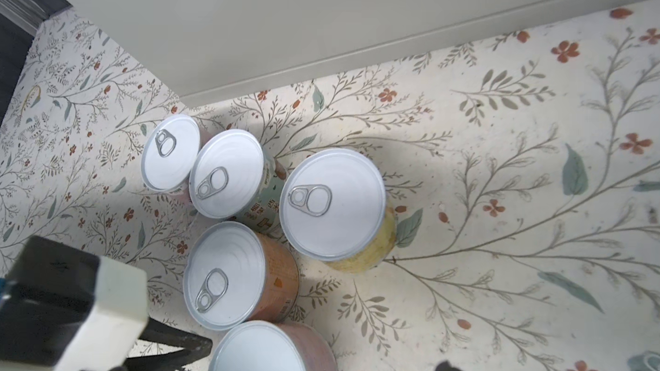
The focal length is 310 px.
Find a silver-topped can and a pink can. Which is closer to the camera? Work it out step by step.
Silver-topped can: pixel (238, 178), depth ≈ 25.6 cm
Pink can: pixel (176, 141), depth ≈ 30.2 cm
Compare the depths: 25.6 < 30.2
Closer: silver-topped can
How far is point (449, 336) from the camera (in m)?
0.21
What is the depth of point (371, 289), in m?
0.24
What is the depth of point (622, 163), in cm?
20.0
